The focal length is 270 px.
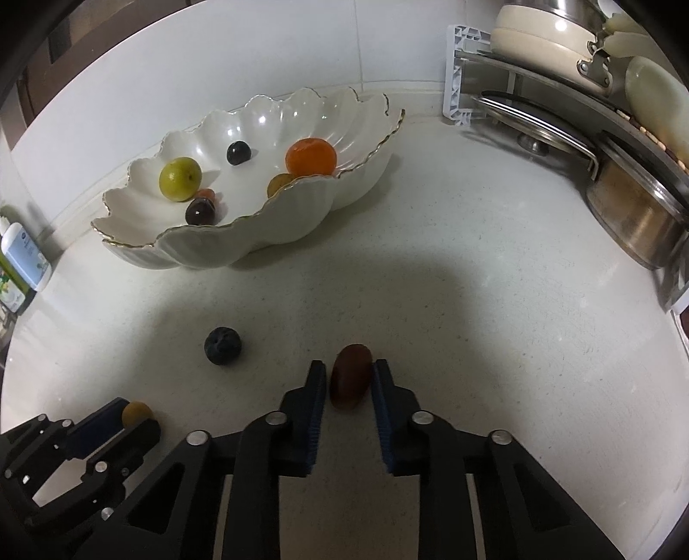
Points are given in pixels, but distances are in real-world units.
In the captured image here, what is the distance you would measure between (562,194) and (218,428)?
15.06 inches

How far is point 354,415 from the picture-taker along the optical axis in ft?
0.388

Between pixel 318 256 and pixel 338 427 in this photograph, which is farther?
pixel 318 256

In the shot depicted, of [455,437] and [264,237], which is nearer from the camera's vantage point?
[455,437]

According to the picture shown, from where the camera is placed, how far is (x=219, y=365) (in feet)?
0.439

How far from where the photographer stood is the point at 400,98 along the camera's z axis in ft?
1.028

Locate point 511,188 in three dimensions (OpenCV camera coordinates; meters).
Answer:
(0.167, -0.110, 0.220)

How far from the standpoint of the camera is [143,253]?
118 mm

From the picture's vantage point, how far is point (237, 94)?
0.831ft

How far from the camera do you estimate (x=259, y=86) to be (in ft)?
0.840

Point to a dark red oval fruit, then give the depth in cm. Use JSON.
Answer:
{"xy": [351, 381], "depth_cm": 11.3}

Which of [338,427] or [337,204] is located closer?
[338,427]

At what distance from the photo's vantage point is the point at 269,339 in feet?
0.476

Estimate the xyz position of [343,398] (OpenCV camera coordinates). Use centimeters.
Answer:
(-0.2, 4.6, 11.3)

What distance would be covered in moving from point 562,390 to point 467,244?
0.393 feet

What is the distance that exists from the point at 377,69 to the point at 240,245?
0.349 meters

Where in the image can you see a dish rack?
(595, 99)

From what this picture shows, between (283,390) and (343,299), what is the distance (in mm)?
62

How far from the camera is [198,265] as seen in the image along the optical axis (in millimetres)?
140
